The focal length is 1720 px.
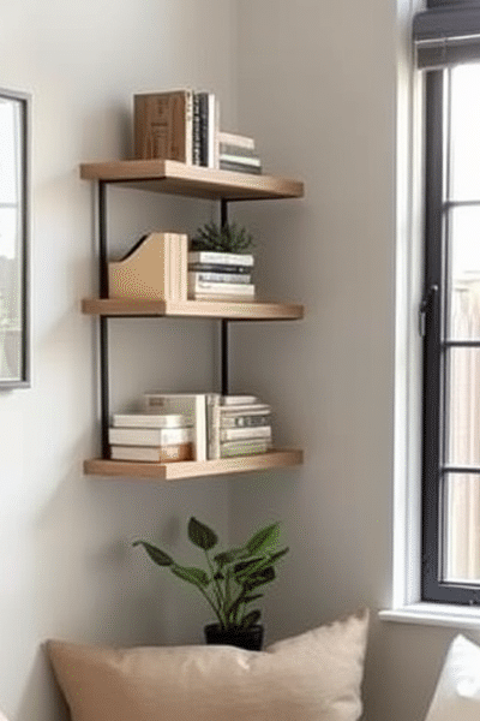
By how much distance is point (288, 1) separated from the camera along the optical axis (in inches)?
161

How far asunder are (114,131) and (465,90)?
81cm

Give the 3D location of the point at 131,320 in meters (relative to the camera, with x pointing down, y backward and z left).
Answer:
(-0.09, -3.84, 0.24)

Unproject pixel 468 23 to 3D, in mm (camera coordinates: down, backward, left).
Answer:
(-738, -3859, -506)

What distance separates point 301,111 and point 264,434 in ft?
2.47

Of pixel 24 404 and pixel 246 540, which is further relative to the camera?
pixel 246 540

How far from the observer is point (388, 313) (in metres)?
3.93

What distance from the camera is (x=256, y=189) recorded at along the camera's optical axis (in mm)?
3856

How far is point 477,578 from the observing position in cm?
395

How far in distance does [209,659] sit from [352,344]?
2.78ft

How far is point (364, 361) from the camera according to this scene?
13.0 ft

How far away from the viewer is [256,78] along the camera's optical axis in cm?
414

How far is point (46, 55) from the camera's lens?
3593mm

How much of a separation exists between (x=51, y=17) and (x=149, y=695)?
4.55 ft

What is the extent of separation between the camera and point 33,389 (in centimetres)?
355

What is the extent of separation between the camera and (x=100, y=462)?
3.66 m

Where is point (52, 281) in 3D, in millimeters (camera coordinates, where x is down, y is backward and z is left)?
(-158, -3594, 383)

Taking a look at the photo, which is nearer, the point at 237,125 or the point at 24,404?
the point at 24,404

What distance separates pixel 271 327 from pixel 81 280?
1.94ft

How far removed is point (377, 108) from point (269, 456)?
82cm
